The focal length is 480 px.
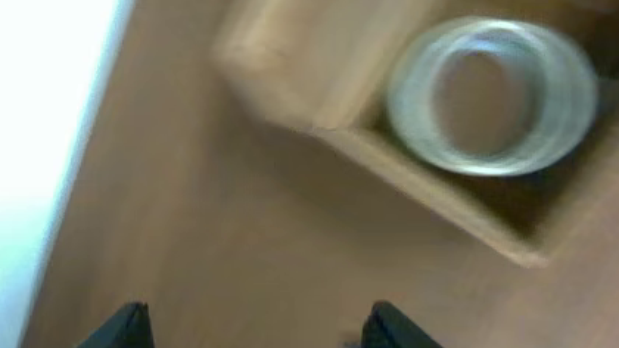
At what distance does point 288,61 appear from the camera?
39.8 cm

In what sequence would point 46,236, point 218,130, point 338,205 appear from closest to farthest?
point 338,205 < point 218,130 < point 46,236

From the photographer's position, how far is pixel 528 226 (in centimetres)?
34.8

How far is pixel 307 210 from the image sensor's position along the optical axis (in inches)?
15.91

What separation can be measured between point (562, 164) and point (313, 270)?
202 mm

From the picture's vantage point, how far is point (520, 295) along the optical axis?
355 millimetres

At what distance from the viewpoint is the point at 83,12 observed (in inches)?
17.52

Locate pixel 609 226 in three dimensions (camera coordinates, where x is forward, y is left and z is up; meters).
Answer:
(0.333, -0.197, -0.034)

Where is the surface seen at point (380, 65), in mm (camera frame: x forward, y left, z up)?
(305, -44, 68)

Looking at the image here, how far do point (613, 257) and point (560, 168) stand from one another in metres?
0.066

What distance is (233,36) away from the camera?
1.351 feet

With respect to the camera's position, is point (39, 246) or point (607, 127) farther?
point (39, 246)

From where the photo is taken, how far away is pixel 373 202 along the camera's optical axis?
384 mm

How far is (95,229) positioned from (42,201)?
2.82 inches

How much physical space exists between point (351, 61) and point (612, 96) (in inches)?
6.79

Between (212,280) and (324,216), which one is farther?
(212,280)

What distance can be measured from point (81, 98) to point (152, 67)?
3.76 inches

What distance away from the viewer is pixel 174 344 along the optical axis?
1.517 ft

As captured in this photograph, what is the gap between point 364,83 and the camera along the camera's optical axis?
11.43 inches

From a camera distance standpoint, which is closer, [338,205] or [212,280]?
[338,205]

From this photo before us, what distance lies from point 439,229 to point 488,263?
4.0cm

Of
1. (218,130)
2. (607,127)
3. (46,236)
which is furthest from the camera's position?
(46,236)

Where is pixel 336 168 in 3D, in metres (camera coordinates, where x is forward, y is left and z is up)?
(0.392, -0.021, 0.004)
